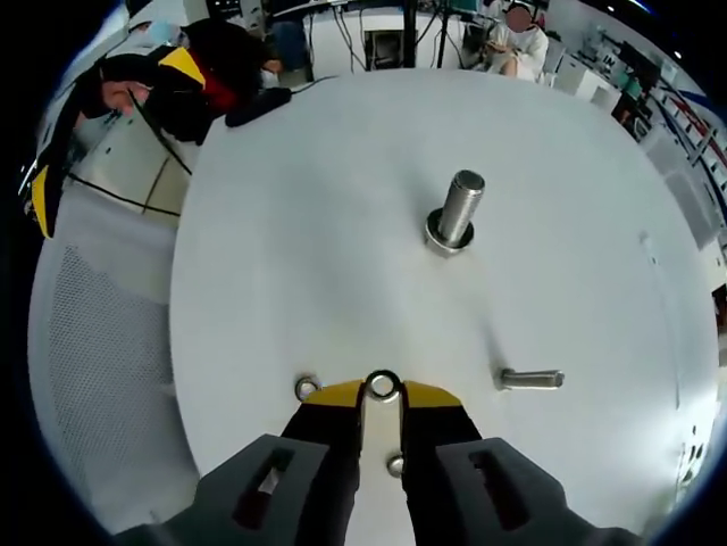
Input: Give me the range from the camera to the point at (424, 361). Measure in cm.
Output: 14.6 centimetres
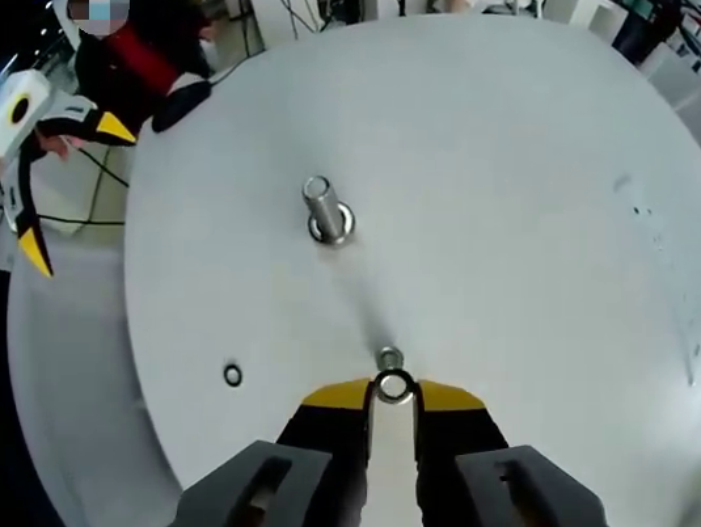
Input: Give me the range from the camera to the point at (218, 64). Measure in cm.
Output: 88.8 centimetres
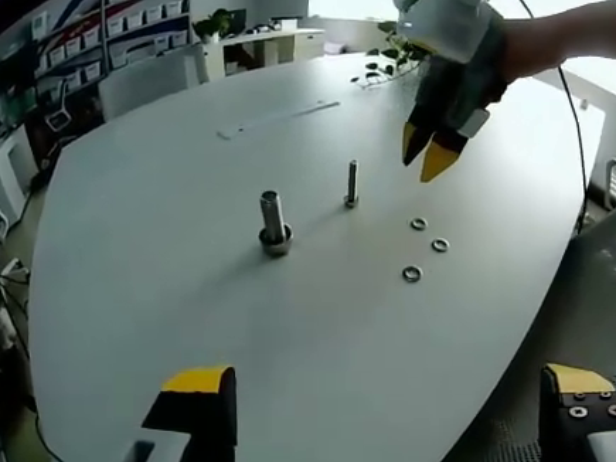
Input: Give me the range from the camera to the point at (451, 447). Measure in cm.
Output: 15.6 centimetres
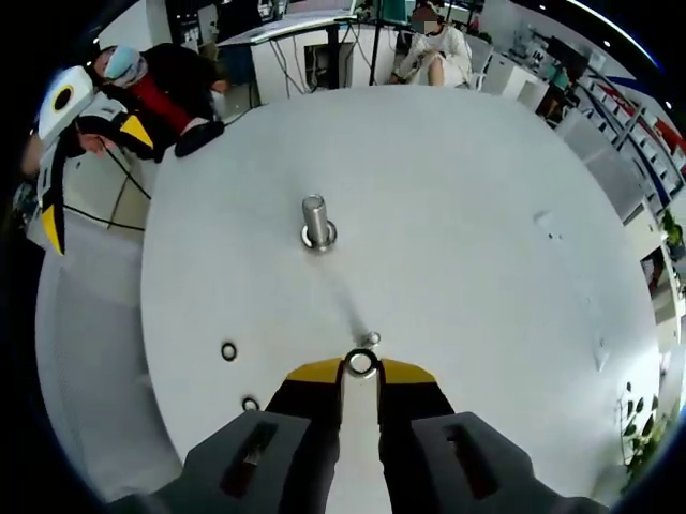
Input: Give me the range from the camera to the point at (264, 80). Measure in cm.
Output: 117.8 centimetres
